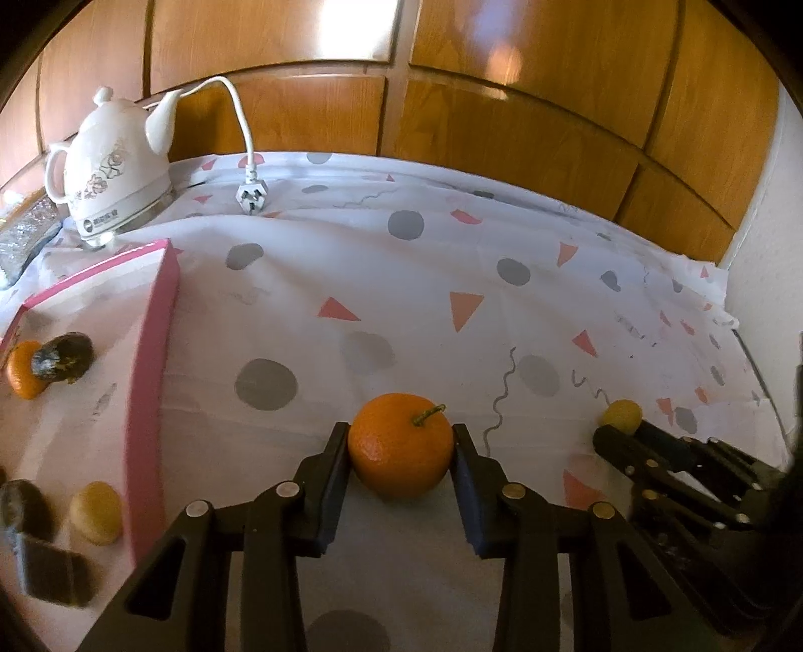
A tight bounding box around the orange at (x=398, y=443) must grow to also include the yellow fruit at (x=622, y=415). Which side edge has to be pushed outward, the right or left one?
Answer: Right
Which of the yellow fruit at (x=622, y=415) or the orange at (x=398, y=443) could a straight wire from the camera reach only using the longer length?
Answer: The yellow fruit
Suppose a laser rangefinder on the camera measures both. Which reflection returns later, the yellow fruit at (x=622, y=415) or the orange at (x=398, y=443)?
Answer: The yellow fruit
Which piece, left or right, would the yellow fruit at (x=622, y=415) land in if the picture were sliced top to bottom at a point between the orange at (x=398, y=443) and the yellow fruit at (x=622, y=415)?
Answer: Right
